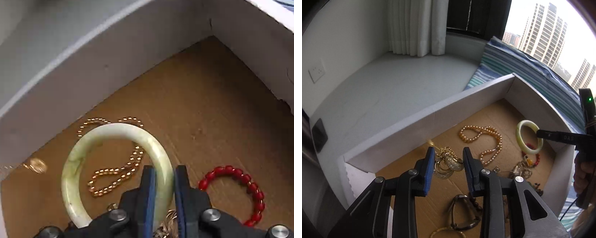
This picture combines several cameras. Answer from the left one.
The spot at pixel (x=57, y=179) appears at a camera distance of 26.9 centimetres.
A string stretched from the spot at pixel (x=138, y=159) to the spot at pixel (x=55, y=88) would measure 12.9 centimetres.
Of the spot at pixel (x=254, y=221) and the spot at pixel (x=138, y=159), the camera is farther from the spot at pixel (x=138, y=159).
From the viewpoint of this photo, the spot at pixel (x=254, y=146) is 19.4 centimetres away.
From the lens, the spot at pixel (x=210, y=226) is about 7.4 centimetres away.
